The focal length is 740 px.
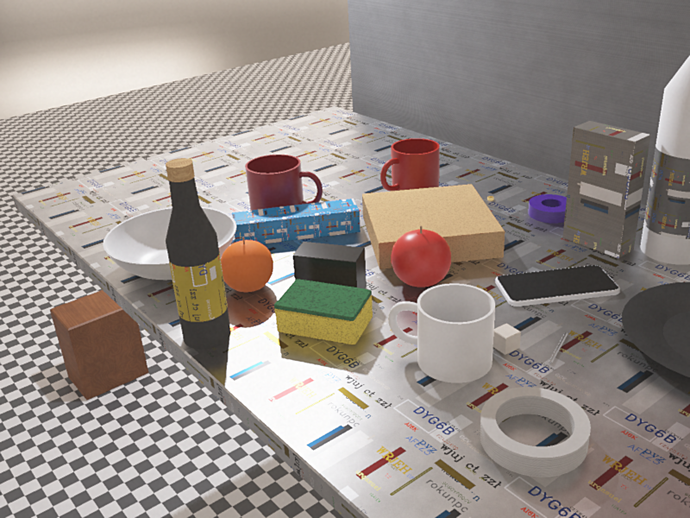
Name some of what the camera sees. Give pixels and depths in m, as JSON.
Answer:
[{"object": "box", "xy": [297, 222], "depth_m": 1.150}, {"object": "block", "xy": [506, 338], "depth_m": 0.858}, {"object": "phone", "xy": [556, 286], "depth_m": 0.985}, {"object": "bottle", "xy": [195, 262], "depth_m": 0.855}]

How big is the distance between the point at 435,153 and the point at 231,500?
1.043 meters

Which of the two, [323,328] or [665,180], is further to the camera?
[665,180]

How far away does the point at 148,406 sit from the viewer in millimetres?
2152

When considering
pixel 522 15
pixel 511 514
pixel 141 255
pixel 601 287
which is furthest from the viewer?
pixel 522 15

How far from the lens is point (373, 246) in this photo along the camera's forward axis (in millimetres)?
1119

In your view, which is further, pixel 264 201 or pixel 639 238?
pixel 264 201

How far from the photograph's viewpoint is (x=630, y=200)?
102.2 cm

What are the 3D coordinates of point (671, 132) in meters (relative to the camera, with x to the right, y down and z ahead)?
(0.426, -0.165, 0.970)

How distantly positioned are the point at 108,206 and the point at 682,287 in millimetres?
938

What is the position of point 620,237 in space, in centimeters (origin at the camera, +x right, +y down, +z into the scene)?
(38.8, -3.0, 104.5)

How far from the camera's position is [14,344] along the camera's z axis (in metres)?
2.477

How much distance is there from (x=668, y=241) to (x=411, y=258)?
364mm

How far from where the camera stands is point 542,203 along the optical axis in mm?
1204

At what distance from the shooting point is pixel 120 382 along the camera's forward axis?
223.6 centimetres

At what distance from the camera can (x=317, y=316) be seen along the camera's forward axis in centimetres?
90.0

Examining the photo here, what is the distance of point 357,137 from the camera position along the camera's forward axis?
158.4 centimetres

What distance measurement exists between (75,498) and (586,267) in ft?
4.660
